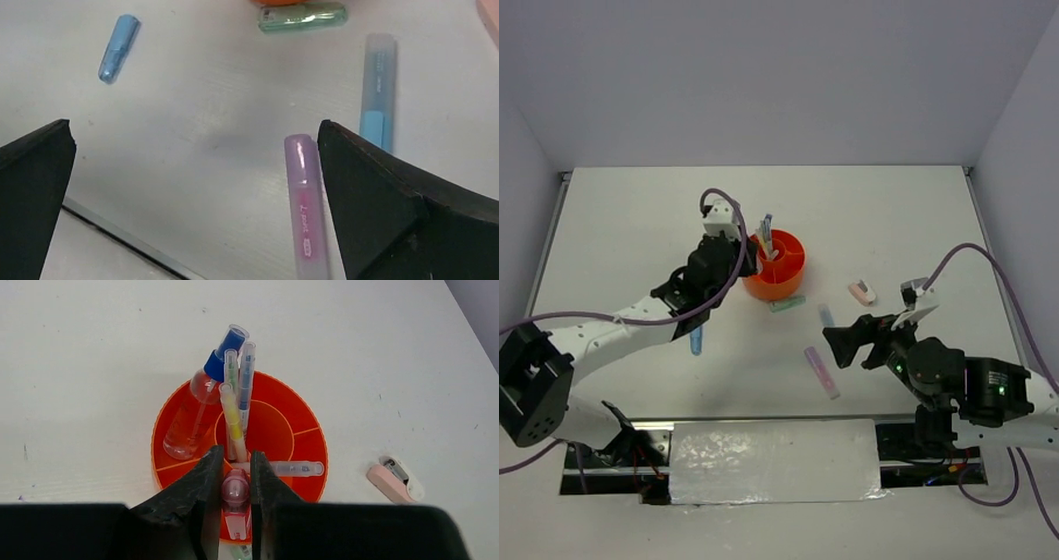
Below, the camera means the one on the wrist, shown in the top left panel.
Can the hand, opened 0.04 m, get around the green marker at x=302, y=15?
yes
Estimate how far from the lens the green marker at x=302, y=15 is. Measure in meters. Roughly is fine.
0.41 m
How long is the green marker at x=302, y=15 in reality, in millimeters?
85 mm
